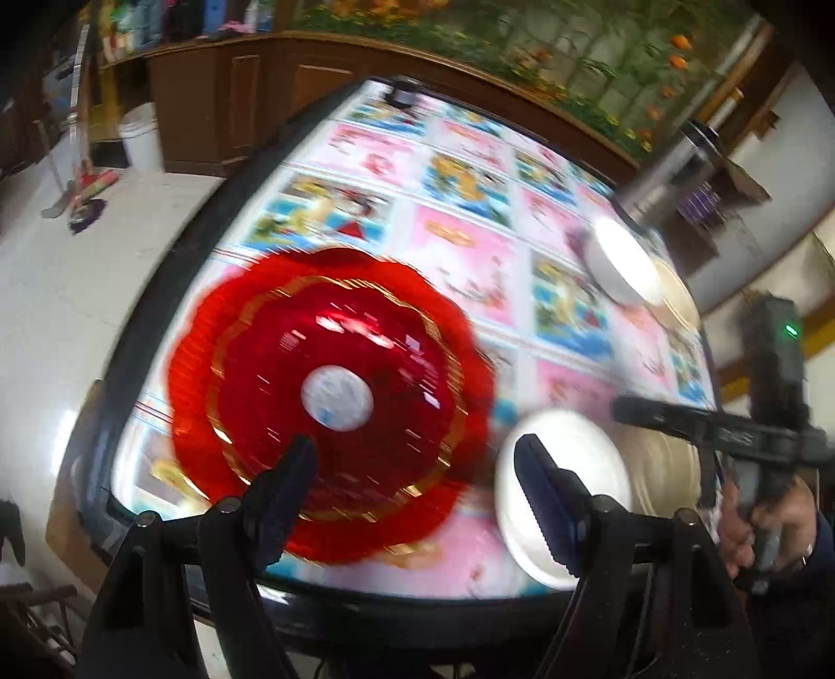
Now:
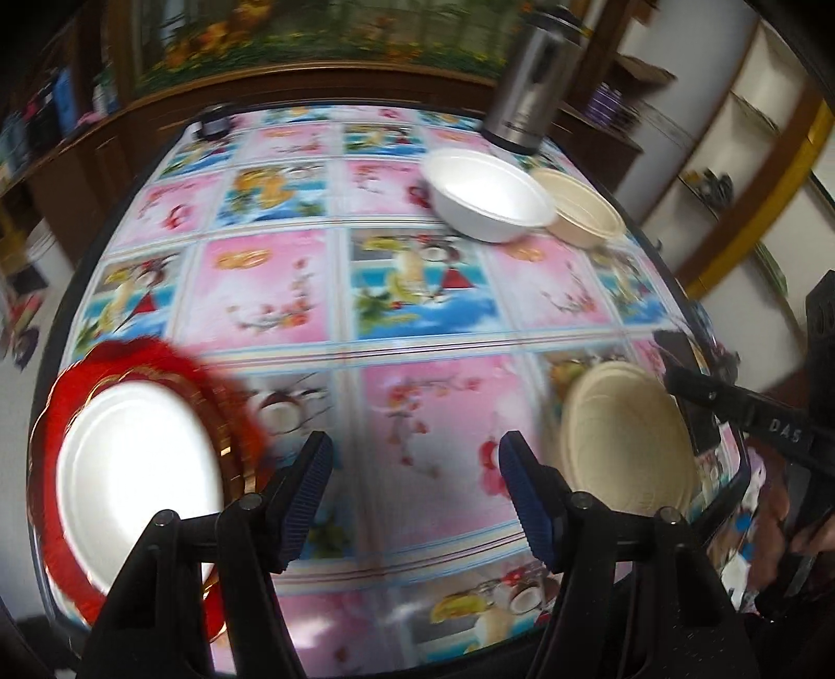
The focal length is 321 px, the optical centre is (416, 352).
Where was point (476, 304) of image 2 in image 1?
[601, 342]
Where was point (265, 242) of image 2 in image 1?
[468, 229]
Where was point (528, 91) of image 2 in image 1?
[661, 185]
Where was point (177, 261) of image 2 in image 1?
[385, 206]
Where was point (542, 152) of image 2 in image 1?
[650, 236]
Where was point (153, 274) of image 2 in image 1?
[358, 206]
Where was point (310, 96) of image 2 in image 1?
[454, 96]
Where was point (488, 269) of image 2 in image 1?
[610, 320]
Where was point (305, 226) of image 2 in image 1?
[498, 230]
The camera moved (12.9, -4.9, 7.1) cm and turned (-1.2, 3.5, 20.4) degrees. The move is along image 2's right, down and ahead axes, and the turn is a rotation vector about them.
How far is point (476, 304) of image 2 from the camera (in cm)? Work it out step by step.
Same point in image 1: (601, 342)
Lens distortion: too large to triangulate
Depth: about 27.9 cm
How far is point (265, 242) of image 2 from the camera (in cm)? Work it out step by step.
Same point in image 1: (468, 229)
Lens distortion: too large to triangulate
Depth: about 27.0 cm
